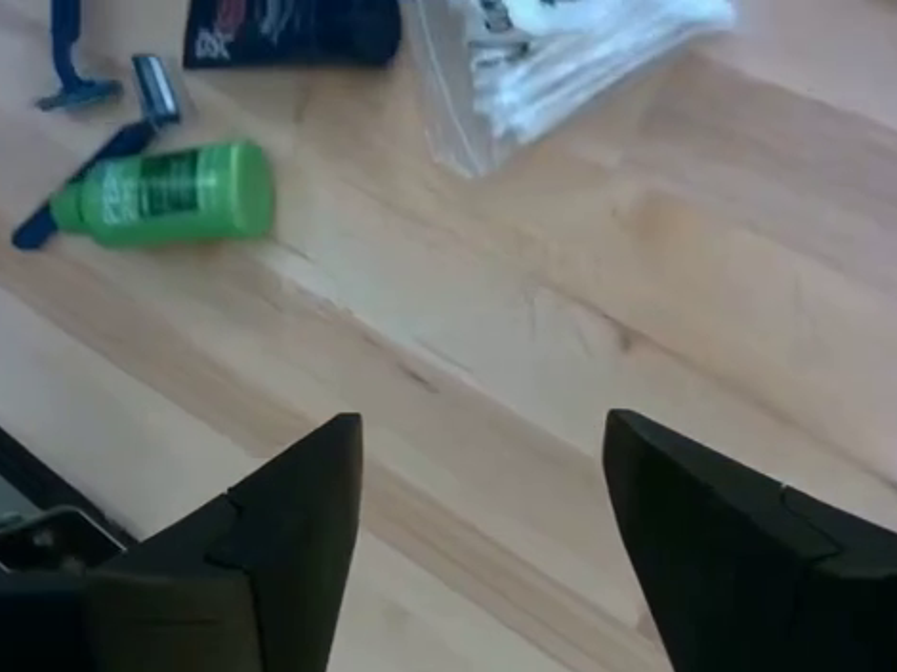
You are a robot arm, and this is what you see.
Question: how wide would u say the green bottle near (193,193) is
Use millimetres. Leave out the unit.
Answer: 33

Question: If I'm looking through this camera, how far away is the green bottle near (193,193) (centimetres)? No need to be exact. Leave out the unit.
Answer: 23

